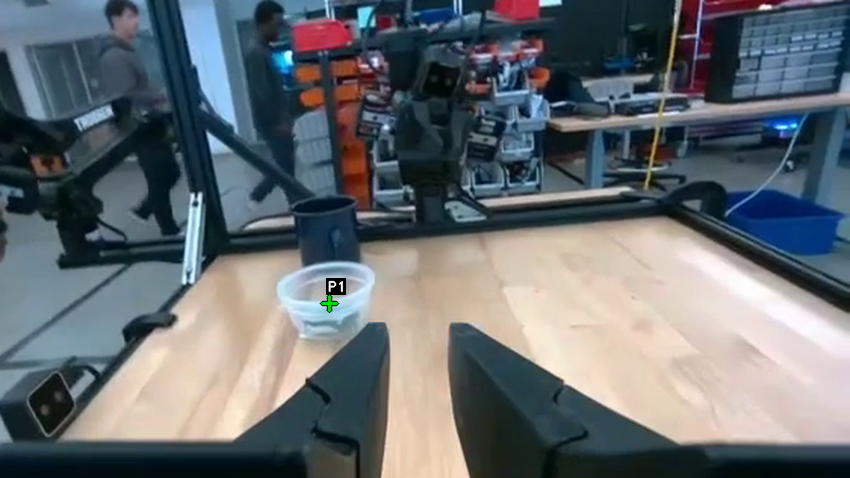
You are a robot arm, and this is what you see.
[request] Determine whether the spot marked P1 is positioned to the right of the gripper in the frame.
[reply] No
